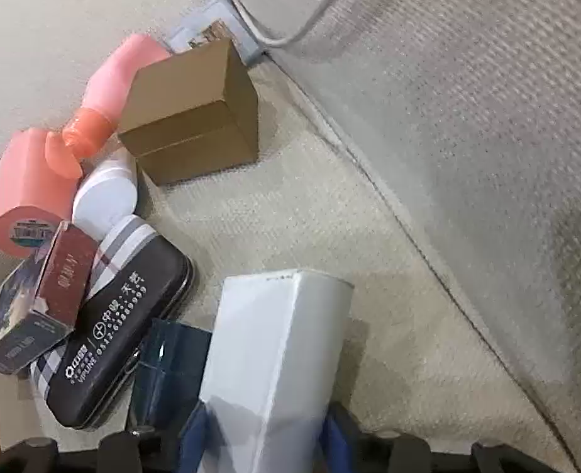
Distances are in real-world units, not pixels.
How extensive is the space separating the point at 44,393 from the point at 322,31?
0.207 m

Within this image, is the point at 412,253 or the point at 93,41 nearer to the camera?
the point at 412,253

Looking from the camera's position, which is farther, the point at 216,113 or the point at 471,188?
the point at 216,113

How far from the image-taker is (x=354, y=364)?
0.604ft

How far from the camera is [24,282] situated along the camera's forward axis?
0.694ft

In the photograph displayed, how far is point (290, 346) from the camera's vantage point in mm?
116

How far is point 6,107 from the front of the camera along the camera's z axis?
0.920ft

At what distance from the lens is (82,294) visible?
204 mm

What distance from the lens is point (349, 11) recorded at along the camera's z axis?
13.8 centimetres

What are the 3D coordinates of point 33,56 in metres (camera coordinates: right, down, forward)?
(-0.177, -0.134, 0.280)

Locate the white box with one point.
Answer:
[277, 368]

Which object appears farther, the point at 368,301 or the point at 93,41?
the point at 93,41

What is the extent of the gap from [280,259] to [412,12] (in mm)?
127

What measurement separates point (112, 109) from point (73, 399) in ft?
0.505

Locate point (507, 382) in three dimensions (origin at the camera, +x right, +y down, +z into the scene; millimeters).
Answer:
(84, 53, 160)

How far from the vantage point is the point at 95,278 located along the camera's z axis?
0.213m

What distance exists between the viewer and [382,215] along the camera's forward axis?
20.1 cm

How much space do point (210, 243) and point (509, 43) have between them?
169mm
